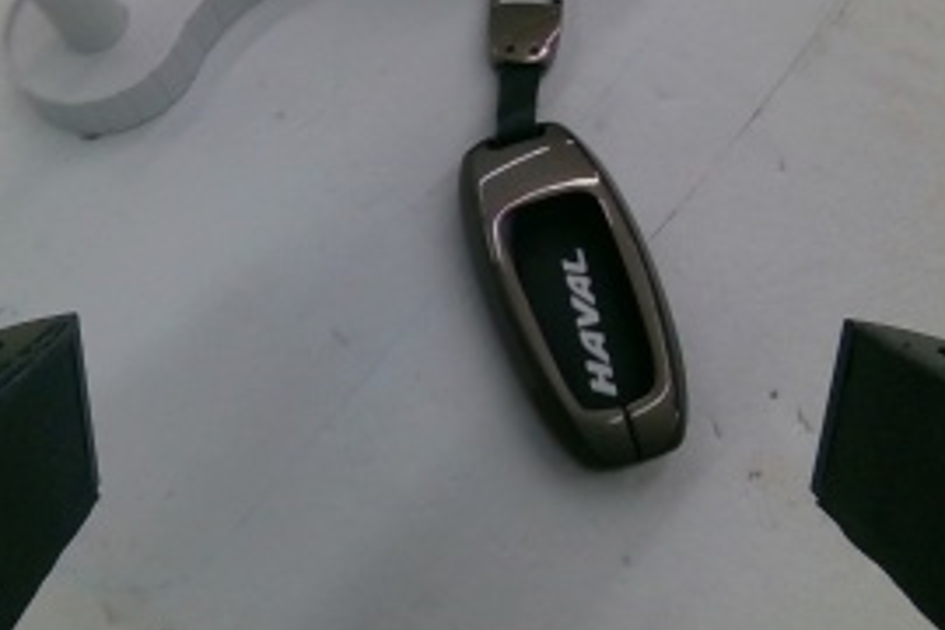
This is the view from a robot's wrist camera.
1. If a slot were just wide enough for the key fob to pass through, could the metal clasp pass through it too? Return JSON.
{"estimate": "yes"}
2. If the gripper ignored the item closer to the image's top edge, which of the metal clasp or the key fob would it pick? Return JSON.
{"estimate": "the key fob"}
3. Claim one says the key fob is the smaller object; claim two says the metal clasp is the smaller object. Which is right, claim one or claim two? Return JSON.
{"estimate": "claim two"}
